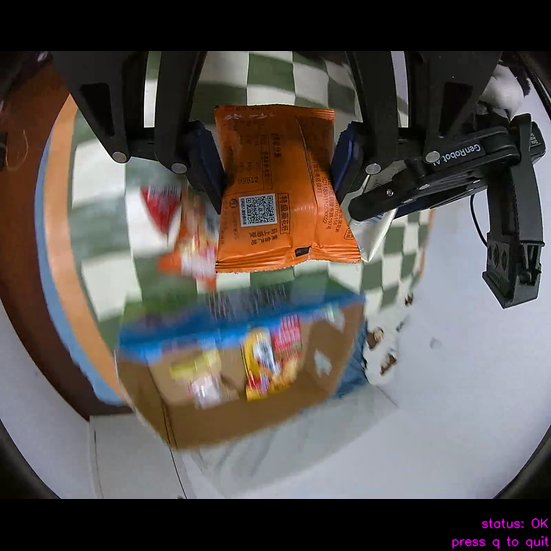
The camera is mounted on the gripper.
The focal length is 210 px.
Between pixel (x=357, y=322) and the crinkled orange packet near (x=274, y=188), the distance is 293 mm.
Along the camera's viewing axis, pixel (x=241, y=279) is 301 mm out.
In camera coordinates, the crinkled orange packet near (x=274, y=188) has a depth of 93 mm.
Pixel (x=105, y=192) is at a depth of 175 mm.
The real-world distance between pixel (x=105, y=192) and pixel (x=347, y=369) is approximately 1580 mm.
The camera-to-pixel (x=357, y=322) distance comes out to 320 mm.
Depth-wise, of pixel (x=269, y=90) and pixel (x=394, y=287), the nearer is pixel (x=269, y=90).
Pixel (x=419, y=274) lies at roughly 576 mm from the camera.
